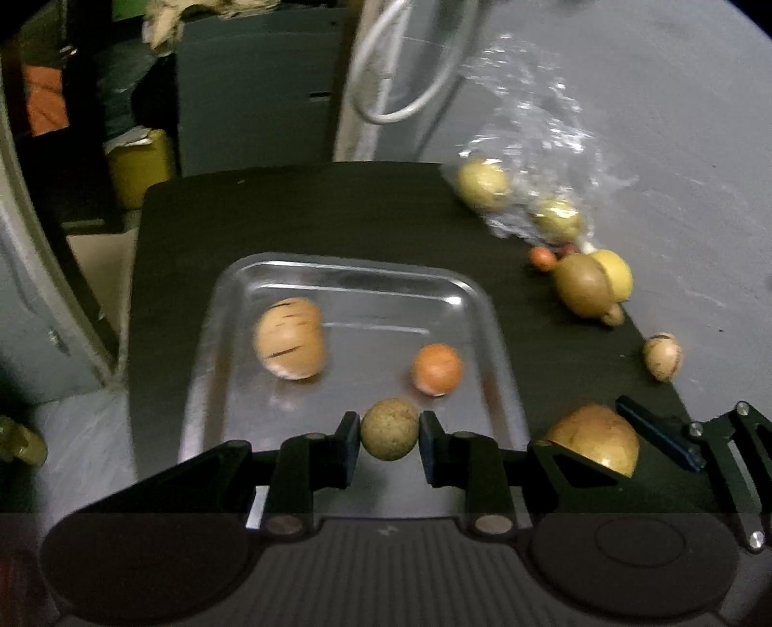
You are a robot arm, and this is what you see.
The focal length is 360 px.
From the camera's view, is it untrue that the small round brown-green fruit seen at (388, 441) is not to the left of the yellow lemon? Return JSON.
=> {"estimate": "yes"}
Which side of the image centre has room free of the tiny orange fruit seen at (542, 257), left or right? Return JSON.
=> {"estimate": "left"}
Cutting away the image from the bottom up, is the small round brown-green fruit seen at (388, 441) gone before the brown kiwi-like fruit seen at (584, 285)? Return JSON.
=> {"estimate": "yes"}
If the image were wrongly displayed as its mirror image, which way would one look from the yellow lemon to find the small round brown-green fruit seen at (388, 441), left or right? Return JSON.
=> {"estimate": "right"}
Does the small round brown-green fruit seen at (388, 441) fail to be farther from the lens than the brown kiwi-like fruit seen at (584, 285)? Return JSON.
=> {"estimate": "yes"}
